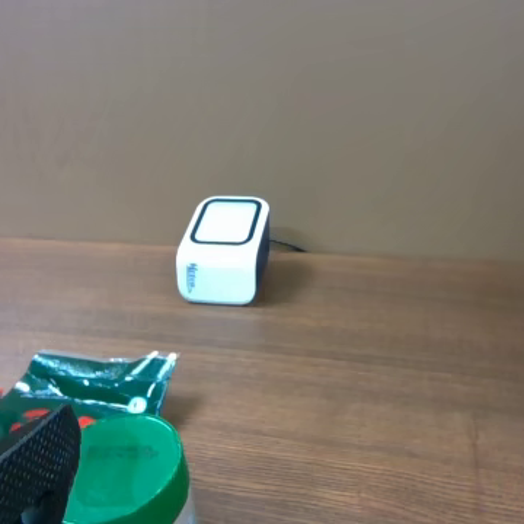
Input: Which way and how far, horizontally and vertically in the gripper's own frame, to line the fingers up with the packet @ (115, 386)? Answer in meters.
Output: It's 0.150 meters to the left and 0.169 meters down.
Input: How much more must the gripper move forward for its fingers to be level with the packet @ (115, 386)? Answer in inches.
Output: 8.6 inches along the approach axis.
